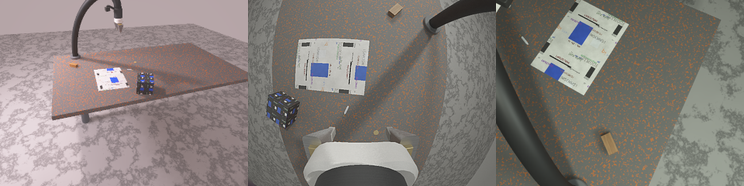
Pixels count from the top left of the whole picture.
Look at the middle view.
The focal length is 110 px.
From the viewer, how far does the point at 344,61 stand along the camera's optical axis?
0.398 meters

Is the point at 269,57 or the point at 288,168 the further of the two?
the point at 288,168

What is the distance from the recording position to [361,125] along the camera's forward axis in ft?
1.478

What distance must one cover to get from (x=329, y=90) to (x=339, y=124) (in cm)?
14.9

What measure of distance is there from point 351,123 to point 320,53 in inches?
12.11

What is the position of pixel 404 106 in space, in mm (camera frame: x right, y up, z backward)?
(134, -56, -451)

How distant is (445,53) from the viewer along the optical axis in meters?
0.424

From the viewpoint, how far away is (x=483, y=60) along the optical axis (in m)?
1.324

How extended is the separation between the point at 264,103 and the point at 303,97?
1.534 metres

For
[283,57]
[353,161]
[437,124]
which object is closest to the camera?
[353,161]

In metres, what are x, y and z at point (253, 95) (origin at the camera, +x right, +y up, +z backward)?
(-1.942, -0.048, -1.094)

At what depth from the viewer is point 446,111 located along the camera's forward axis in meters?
1.398

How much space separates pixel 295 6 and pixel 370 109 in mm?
595

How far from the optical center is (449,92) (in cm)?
134.8

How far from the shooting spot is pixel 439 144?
1511mm

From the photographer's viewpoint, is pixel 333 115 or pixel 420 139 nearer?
pixel 333 115

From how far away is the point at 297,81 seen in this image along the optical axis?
0.392 meters
